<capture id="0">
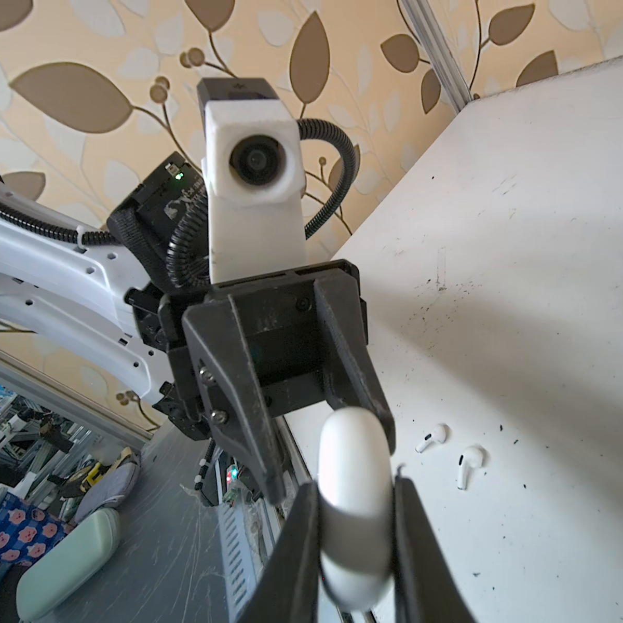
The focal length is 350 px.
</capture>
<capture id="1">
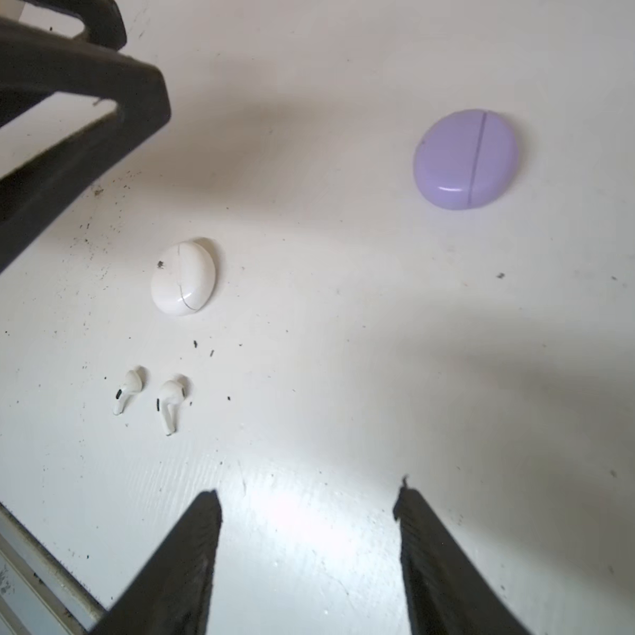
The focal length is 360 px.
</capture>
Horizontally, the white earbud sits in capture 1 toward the left.
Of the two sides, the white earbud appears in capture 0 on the right.
